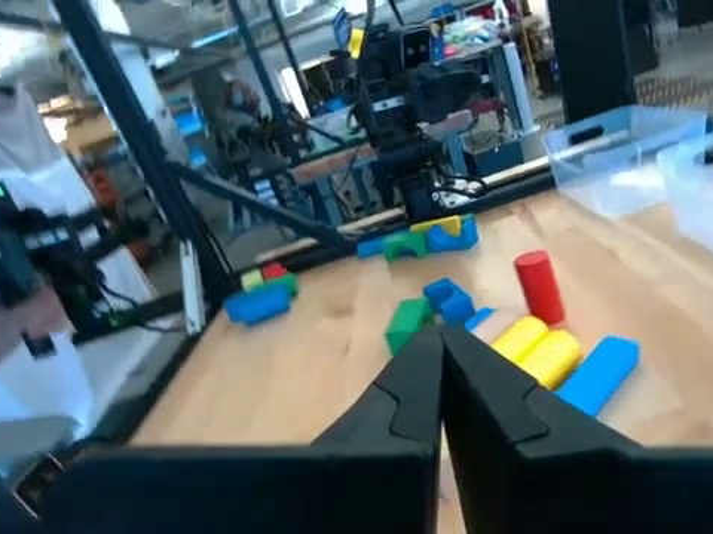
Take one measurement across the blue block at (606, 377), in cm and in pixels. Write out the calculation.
Real size ~ 2.7 cm
Endpoints: (586, 359), (618, 388)
Size in pixels = sqrt((618 - 586)**2 + (388 - 359)**2) = 43 px
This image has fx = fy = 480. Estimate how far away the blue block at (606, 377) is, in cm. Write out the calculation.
Distance = focal length * real size / size in pixels = 480 * 2.7 / 43 = 30.1 cm
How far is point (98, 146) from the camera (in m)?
3.991
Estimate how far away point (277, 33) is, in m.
3.320
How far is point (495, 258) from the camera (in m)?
0.580
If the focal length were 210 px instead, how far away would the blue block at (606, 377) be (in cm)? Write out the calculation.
Distance = focal length * real size / size in pixels = 210 * 2.7 / 43 = 13.2 cm
